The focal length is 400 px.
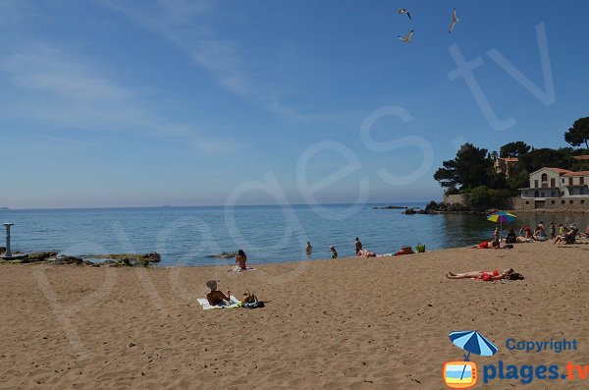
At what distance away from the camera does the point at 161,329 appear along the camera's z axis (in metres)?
9.08

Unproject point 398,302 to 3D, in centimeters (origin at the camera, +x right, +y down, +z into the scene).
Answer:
(281, 290, 1073)

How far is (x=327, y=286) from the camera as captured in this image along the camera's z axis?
13805 millimetres

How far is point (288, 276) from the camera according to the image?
682 inches

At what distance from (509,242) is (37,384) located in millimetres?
25467

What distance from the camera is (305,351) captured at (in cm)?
734

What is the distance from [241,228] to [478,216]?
46109 mm

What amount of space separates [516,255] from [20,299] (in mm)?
20482

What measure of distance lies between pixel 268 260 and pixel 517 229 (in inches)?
1448

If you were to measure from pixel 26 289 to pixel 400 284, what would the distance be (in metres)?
13.6

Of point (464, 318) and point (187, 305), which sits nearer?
point (464, 318)

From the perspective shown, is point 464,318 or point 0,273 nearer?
point 464,318

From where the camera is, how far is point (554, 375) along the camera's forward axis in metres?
5.91

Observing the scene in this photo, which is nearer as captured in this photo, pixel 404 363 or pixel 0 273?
pixel 404 363

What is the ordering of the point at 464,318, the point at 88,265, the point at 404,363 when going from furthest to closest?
the point at 88,265 → the point at 464,318 → the point at 404,363

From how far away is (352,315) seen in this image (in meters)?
9.62

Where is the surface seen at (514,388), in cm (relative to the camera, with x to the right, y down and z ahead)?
(311, 273, 560)

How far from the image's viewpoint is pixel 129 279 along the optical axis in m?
18.1

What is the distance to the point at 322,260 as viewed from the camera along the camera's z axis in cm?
2322

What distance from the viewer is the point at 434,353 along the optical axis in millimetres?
6930

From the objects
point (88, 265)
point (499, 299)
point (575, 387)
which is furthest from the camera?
point (88, 265)

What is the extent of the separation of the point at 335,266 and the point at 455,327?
1100 centimetres

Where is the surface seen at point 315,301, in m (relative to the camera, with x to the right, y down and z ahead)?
(0.61, 3.08, 11.52)
